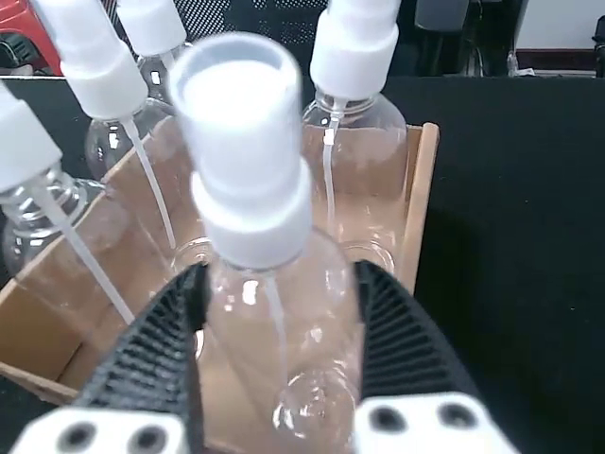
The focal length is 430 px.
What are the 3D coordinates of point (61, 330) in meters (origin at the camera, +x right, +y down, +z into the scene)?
(-0.105, 0.048, 0.193)

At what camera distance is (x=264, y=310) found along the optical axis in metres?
0.11

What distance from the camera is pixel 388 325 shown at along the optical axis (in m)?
0.10

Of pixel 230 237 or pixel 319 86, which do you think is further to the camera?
pixel 319 86

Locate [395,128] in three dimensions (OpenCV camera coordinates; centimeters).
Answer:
(3.3, -3.2, 14.4)

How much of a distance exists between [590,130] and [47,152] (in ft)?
0.92

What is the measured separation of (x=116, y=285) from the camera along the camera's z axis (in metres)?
0.15

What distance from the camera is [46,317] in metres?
0.18

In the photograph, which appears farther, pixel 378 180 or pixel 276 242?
pixel 378 180

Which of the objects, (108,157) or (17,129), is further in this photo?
(108,157)

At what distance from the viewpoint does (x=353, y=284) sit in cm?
12.1

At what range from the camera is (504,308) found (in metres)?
0.19

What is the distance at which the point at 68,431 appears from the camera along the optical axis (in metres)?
0.07

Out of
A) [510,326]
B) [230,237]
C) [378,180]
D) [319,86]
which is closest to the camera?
[230,237]

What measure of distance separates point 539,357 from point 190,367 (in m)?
0.15

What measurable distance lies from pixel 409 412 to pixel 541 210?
0.18 m

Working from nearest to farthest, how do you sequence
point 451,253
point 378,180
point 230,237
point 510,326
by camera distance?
1. point 230,237
2. point 378,180
3. point 510,326
4. point 451,253

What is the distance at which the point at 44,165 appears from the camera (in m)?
0.12

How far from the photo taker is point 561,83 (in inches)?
11.40

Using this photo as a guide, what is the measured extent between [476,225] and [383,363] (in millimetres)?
153

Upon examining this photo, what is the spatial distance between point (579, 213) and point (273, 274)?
0.611 ft

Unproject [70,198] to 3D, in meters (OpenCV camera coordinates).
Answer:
(-0.067, -0.007, 0.128)
